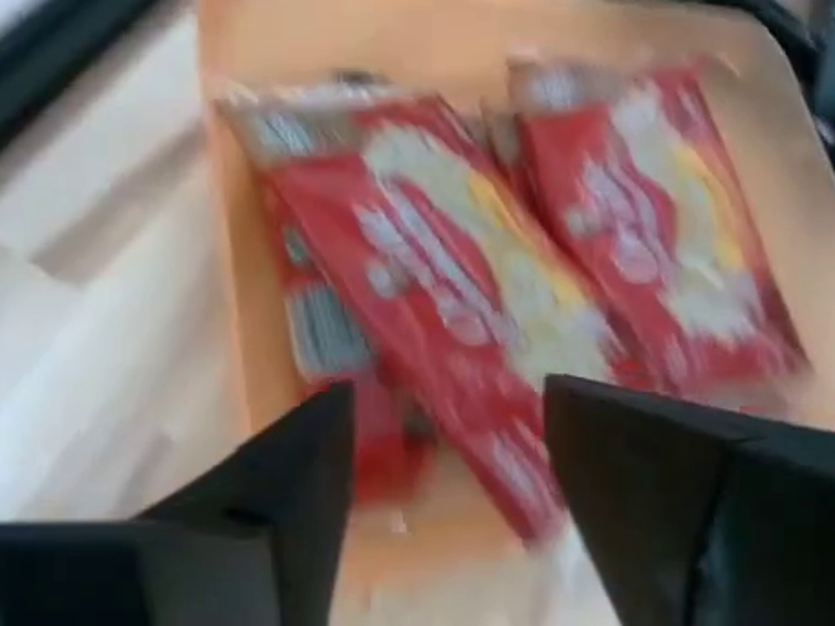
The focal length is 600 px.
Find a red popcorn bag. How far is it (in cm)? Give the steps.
Location: (638, 189)
Edges: (594, 69), (711, 390)
Apparent size = √((711 - 594)² + (390 - 69)²) = 342 px
Actual size ≈ 13.3 cm
Depth = focal length · actual size / apparent size = 600 · 13.3 / 342 = 23.3 cm
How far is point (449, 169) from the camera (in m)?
0.20
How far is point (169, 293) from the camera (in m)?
0.20
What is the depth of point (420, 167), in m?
0.19
